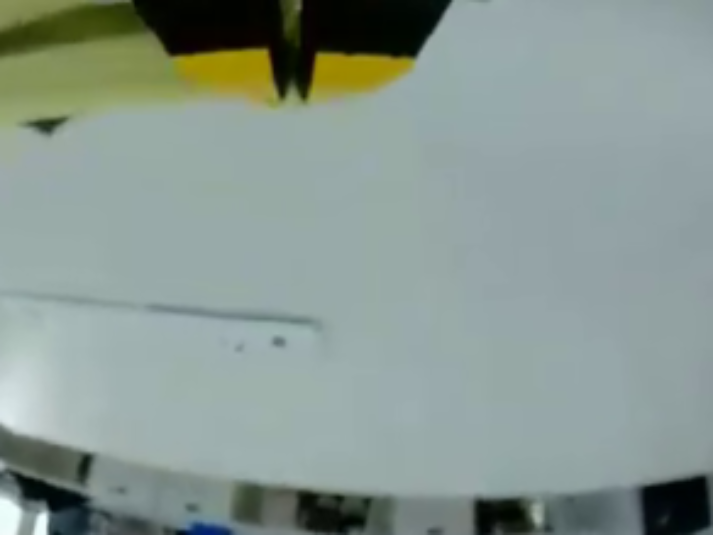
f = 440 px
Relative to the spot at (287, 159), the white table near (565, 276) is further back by 54 mm.
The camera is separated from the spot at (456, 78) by 158 mm.
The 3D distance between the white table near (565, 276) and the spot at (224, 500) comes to 2059 mm.
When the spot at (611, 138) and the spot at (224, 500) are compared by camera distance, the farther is the spot at (224, 500).
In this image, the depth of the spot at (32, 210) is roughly 216 mm.
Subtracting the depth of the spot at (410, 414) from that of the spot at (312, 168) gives -229 mm.
